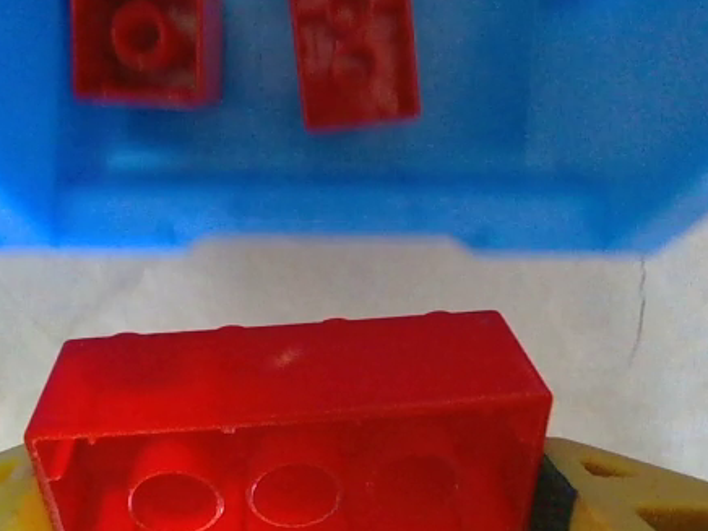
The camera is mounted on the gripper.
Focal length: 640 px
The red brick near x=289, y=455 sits 8.4 centimetres from the camera.
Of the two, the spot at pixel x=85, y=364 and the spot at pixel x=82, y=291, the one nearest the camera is the spot at pixel x=85, y=364.
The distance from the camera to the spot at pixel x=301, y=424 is 8.2 centimetres.
